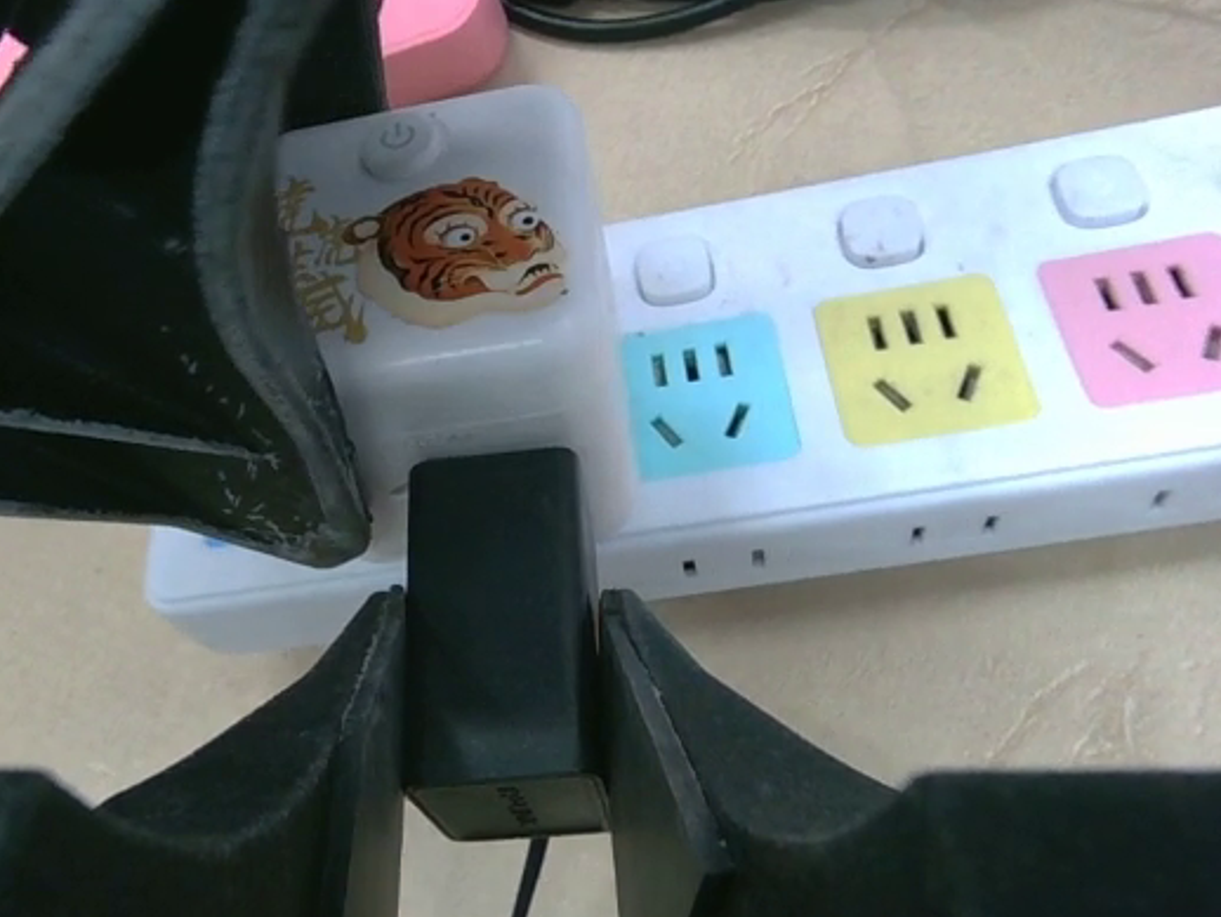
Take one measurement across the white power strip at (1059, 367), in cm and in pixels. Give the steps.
Physical size ≈ 7.6 cm
Edges: (1028, 148), (1084, 537)
Size in pixels = sqrt((1084 - 1028)^2 + (537 - 148)^2) = 393 px
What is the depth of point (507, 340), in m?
0.137
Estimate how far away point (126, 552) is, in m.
0.259
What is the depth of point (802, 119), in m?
0.251
